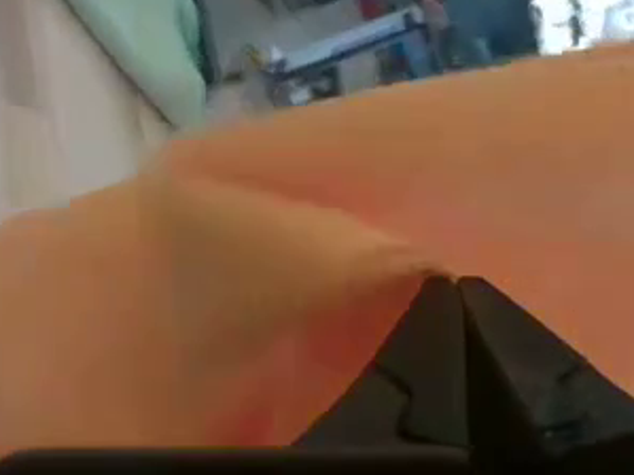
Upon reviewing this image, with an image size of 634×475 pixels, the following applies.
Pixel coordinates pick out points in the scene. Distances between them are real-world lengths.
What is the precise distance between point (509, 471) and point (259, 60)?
3743mm

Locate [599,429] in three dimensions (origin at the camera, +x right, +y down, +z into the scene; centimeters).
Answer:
(2.5, 1.7, 6.0)

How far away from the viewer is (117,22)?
439 mm

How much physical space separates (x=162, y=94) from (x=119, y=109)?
4.1cm

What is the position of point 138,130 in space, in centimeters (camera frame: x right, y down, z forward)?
(-11.5, -7.0, 45.6)

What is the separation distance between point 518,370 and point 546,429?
0.039 feet

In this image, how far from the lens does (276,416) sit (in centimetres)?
13.0

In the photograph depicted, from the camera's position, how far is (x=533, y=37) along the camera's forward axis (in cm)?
323.6

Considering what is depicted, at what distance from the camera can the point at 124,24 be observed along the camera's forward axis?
1.454 ft

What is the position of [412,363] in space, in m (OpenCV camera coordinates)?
(0.011, 0.014, 0.075)

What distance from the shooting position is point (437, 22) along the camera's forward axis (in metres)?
3.27

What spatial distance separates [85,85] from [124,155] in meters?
0.05

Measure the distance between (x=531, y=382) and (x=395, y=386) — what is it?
0.01 meters

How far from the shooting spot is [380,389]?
7.0 centimetres

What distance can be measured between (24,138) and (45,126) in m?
0.02

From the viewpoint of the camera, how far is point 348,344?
0.12 m

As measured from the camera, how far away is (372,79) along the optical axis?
11.897 ft

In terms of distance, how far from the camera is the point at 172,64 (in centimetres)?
47.7
